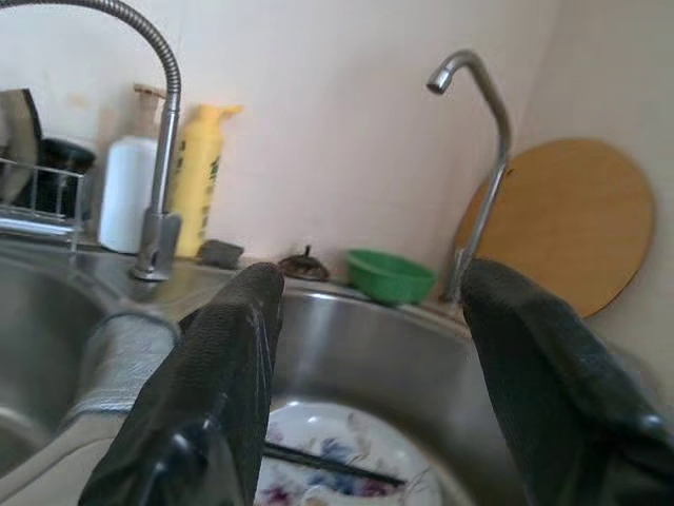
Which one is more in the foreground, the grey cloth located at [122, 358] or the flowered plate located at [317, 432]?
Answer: the grey cloth
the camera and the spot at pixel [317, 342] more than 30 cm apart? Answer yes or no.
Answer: yes
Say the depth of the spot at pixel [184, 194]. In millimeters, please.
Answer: approx. 510 mm
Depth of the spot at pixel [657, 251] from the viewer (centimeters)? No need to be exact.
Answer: approx. 48 cm
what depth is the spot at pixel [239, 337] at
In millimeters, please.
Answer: approx. 67 mm
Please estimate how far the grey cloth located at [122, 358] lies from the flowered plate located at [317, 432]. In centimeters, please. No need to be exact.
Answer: approx. 26 cm
